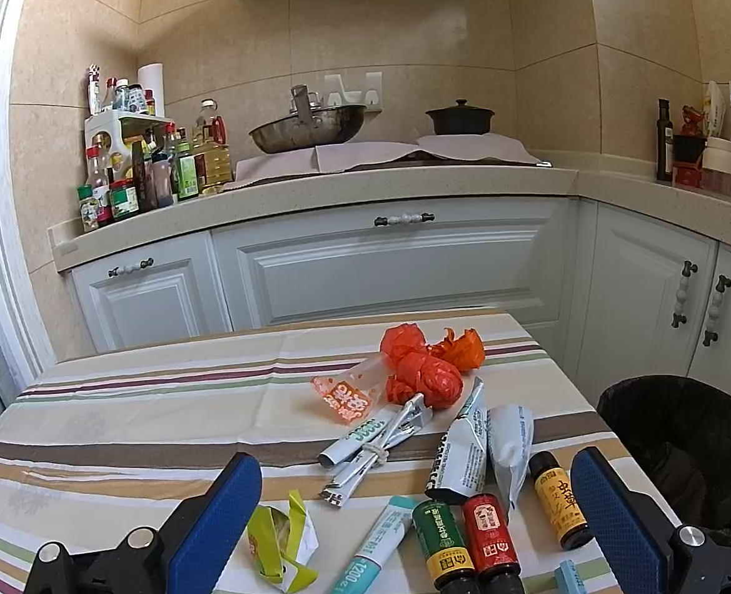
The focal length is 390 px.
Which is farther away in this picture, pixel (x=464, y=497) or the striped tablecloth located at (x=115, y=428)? the striped tablecloth located at (x=115, y=428)
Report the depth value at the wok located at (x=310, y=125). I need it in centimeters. about 84.6 cm
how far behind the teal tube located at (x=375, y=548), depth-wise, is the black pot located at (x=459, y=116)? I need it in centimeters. about 75.4 cm
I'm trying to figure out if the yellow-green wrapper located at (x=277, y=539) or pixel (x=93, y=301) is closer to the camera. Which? the yellow-green wrapper located at (x=277, y=539)
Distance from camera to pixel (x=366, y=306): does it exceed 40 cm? yes
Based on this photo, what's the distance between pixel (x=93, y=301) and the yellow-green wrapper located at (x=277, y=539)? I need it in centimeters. about 82.5 cm
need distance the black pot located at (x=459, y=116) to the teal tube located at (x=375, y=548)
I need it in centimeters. about 101.1 cm
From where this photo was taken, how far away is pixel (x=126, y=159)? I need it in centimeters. about 79.9 cm
